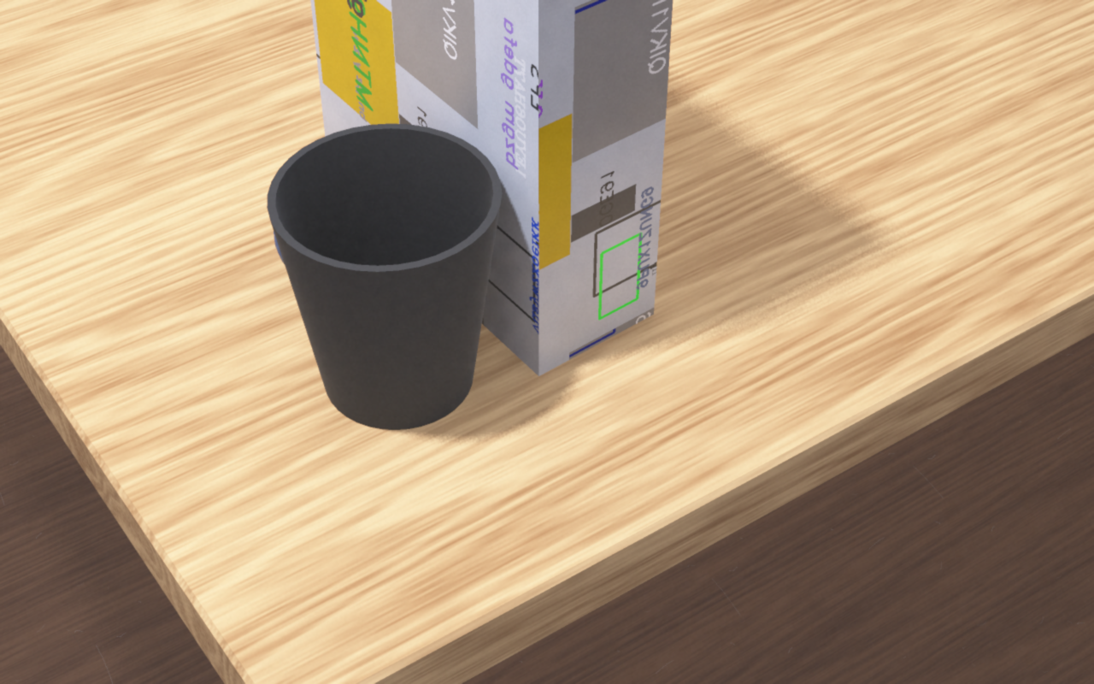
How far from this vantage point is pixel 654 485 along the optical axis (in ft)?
2.060

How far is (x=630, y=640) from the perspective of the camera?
1.635 meters

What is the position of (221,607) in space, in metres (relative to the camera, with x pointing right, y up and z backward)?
(-0.109, -0.089, -0.588)

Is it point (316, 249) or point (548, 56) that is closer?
point (548, 56)

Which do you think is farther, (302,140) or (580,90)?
(302,140)

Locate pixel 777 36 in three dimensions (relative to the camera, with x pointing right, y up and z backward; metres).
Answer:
(0.110, 0.146, -0.834)

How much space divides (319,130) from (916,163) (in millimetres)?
264

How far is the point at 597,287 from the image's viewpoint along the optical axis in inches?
25.91

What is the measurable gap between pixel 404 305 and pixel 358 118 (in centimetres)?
13.4

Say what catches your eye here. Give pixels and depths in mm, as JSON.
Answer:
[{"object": "cup", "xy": [398, 314], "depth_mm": 595}]

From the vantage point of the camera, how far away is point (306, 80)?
0.807m

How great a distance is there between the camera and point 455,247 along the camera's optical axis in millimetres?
586

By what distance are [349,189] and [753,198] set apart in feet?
0.625

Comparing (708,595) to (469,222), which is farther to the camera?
(708,595)

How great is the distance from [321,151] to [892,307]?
0.235 m

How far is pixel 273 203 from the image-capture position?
1.975ft

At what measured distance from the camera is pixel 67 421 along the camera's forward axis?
0.658 meters

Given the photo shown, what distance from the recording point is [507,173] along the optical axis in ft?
2.025
